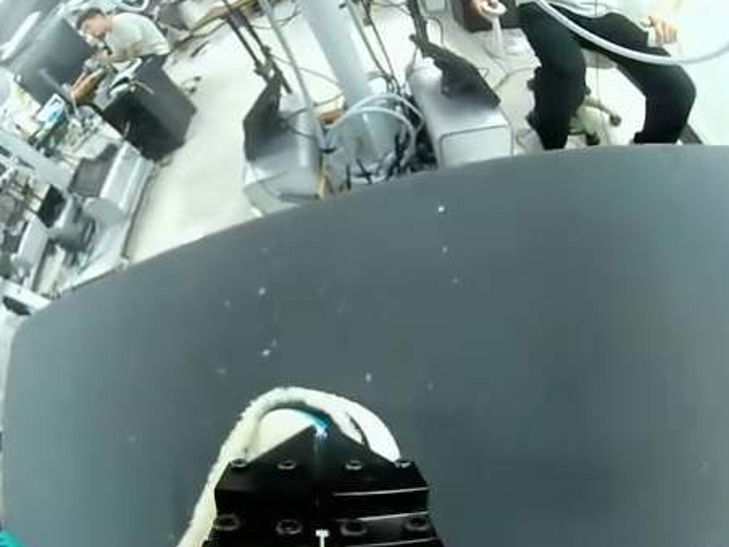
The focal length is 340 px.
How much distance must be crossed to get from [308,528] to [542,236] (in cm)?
18.5

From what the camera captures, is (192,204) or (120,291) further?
(192,204)

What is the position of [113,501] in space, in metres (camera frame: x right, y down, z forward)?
(-0.198, 0.181, 0.172)

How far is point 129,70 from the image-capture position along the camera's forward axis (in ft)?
4.609

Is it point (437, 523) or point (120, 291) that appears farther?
point (120, 291)

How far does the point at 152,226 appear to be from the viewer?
153.1cm

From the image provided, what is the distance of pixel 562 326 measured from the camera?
0.511 ft

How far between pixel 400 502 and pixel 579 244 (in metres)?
0.172

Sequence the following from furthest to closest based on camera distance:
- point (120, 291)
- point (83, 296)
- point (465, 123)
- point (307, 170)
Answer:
1. point (307, 170)
2. point (465, 123)
3. point (83, 296)
4. point (120, 291)

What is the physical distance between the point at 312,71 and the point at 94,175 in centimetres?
135.2

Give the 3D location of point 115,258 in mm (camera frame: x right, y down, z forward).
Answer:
(-1262, -109, 1408)

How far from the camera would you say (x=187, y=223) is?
4.721 feet

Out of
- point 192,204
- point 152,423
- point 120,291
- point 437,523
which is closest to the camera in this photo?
point 437,523

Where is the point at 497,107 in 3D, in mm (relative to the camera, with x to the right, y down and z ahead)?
(371, -455, 802)

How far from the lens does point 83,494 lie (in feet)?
0.591

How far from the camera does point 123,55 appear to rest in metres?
1.540

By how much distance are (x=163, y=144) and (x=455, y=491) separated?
224.7cm

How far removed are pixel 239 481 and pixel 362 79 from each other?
0.964 m

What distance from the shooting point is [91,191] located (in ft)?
4.367

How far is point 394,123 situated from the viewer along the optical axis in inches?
36.67

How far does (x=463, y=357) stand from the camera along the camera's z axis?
0.538 ft

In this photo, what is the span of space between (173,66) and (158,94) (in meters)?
1.856

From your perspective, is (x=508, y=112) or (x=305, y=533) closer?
(x=305, y=533)
